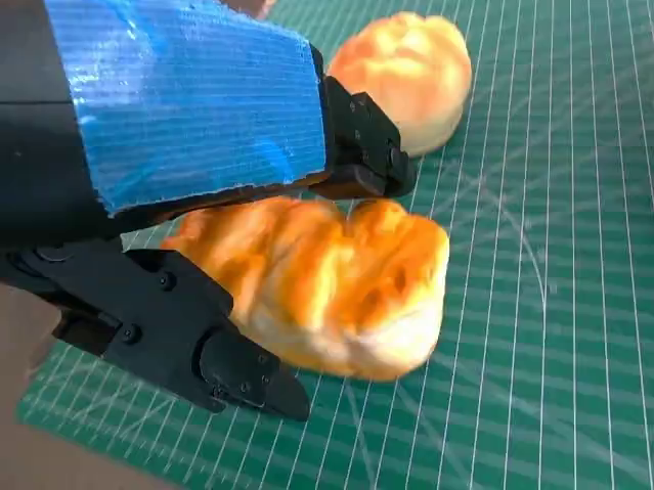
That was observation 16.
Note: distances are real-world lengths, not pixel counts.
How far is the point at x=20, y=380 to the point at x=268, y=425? 13.0 cm
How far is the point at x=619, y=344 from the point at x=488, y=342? 4.2 cm
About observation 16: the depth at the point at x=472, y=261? 16.5 cm
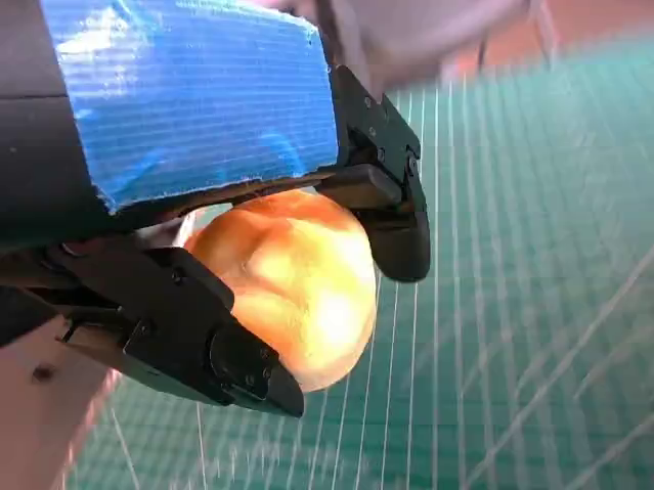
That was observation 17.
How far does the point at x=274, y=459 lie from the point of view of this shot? 17.3 cm
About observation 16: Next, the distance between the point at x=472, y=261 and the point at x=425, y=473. 8.1 cm
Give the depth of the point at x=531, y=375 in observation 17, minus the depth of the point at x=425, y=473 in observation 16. 2.9 cm
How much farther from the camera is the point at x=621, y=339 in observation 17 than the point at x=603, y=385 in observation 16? 2.4 cm
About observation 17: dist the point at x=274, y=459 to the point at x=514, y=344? 11.4 cm
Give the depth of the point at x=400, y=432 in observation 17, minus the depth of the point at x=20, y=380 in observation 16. -2.7 cm
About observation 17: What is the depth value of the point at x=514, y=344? 16.8 cm
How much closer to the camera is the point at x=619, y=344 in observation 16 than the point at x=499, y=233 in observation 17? 7.2 cm
